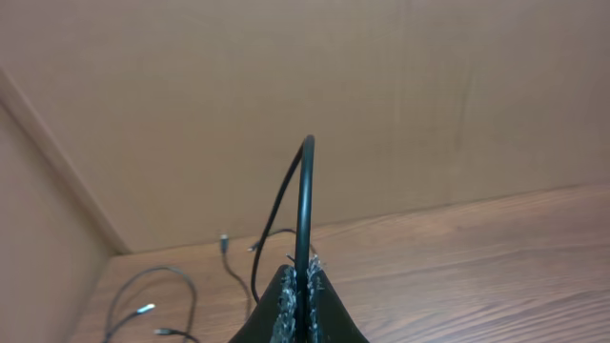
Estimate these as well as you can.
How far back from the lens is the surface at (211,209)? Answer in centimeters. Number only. 72.8
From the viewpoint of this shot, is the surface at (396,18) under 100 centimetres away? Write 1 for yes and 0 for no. 1
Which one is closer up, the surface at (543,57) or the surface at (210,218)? surface at (543,57)
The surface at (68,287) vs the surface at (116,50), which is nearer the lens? surface at (116,50)
